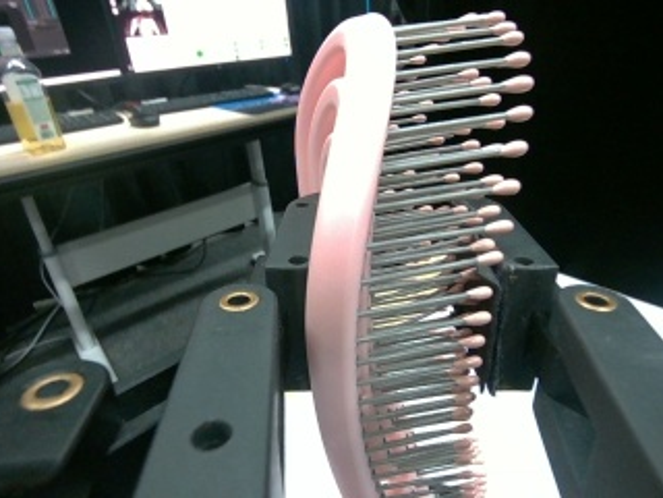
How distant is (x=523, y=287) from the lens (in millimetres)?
83

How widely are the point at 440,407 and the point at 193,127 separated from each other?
1159 mm

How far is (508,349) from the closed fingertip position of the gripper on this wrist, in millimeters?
34

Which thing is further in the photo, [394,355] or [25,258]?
[25,258]

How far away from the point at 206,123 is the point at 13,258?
0.966 meters

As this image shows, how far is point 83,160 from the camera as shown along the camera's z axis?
0.924 meters

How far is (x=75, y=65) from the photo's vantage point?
1.342 m

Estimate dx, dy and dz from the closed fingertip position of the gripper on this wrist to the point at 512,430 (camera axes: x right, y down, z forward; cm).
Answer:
(12.6, 14.1, 23.4)

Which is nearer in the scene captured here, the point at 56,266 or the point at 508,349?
the point at 508,349

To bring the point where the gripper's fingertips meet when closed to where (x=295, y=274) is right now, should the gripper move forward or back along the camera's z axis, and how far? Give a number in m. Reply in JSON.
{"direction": "back", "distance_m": 0.026}

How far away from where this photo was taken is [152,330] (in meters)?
1.690

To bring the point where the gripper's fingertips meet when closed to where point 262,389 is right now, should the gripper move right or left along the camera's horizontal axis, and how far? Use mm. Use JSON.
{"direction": "left", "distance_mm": 27}

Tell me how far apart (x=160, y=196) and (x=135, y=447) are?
6.481ft

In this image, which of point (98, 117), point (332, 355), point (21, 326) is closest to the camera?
point (332, 355)

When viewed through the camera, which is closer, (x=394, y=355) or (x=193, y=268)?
(x=394, y=355)

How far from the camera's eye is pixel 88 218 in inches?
67.79

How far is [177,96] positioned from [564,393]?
5.845 ft

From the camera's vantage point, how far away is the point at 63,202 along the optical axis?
1.651 meters

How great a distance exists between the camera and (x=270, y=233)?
1.841 metres

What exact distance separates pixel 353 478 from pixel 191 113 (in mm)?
1402

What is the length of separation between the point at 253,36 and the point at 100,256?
3.032ft

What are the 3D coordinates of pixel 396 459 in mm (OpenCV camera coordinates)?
(14, 45, 95)

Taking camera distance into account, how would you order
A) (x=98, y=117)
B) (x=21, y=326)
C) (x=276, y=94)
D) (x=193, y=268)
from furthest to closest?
(x=193, y=268), (x=21, y=326), (x=276, y=94), (x=98, y=117)

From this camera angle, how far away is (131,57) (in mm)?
1412

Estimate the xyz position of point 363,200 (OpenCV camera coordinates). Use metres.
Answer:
(0.006, -0.008, 0.076)

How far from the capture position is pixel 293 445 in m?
0.358

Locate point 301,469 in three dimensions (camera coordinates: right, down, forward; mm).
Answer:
(-22, 165, 337)
